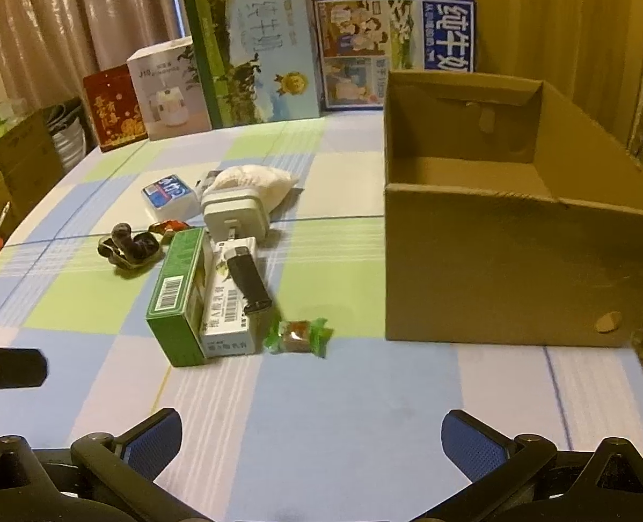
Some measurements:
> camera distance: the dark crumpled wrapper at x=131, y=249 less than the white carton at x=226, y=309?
no
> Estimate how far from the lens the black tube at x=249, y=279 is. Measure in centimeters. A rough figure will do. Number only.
33
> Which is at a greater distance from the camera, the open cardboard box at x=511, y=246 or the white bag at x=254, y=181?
white bag
